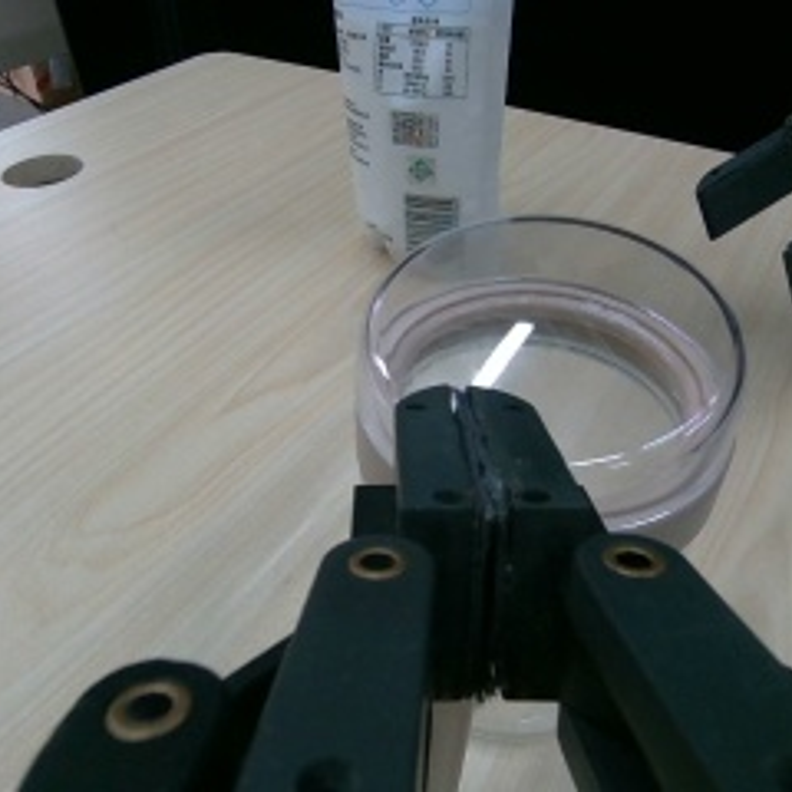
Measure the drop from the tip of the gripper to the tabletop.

around 11.2 centimeters

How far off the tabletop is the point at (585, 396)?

around 8.1 centimeters

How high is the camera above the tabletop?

around 19.3 centimeters

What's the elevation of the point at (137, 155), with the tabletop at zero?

around 0.0 centimeters

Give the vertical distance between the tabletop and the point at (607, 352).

around 8.7 centimeters

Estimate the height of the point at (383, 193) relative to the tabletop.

around 4.3 centimeters

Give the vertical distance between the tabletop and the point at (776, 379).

around 0.0 centimeters

